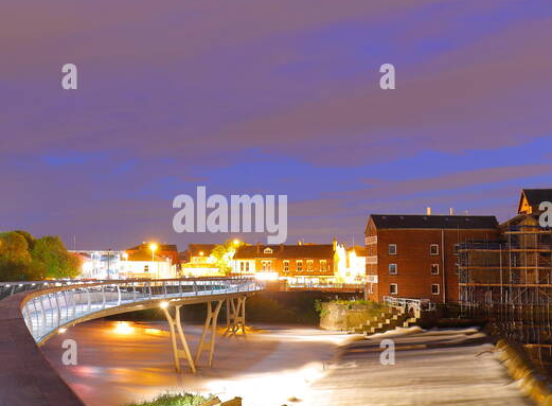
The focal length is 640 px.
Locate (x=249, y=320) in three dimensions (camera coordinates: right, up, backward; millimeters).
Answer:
(-2626, -11327, -59856)

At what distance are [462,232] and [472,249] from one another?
352 cm

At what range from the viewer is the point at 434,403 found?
2354 centimetres

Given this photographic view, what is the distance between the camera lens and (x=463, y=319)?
4605 centimetres

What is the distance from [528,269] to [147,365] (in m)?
35.2

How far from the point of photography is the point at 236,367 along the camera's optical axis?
32.4 meters

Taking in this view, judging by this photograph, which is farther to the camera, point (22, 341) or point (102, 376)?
point (102, 376)

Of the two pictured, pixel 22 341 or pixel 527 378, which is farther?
pixel 527 378

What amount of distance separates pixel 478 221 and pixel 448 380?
36.7 m

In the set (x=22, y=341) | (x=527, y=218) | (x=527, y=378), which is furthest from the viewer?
(x=527, y=218)

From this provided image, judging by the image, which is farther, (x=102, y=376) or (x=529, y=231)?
(x=529, y=231)

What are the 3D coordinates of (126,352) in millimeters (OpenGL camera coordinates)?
(-8705, -8744, -35947)

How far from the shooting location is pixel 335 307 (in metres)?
49.6

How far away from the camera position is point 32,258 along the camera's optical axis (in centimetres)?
5856

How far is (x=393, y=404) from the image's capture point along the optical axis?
23.5m

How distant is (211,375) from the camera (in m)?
28.9

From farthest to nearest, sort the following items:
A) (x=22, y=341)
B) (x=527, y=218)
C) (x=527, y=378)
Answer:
(x=527, y=218) > (x=527, y=378) > (x=22, y=341)

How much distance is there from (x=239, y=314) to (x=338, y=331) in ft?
26.0

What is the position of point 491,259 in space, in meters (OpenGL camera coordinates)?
(18.40, -5.14, -56.73)

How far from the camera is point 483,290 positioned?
56.3 metres

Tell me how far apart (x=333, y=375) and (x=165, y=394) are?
37.0 ft

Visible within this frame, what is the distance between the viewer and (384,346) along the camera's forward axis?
36309mm

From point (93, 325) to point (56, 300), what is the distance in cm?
3620
